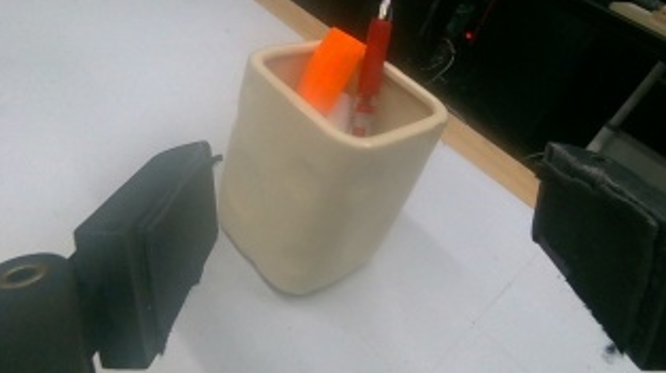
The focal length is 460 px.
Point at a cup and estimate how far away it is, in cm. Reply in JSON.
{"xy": [331, 189], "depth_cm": 19.3}
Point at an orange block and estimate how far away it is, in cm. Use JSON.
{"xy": [331, 66], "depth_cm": 22.9}
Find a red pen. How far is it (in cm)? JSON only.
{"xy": [372, 62], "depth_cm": 24.0}
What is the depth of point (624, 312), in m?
0.074
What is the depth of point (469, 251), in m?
0.320
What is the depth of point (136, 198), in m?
0.074
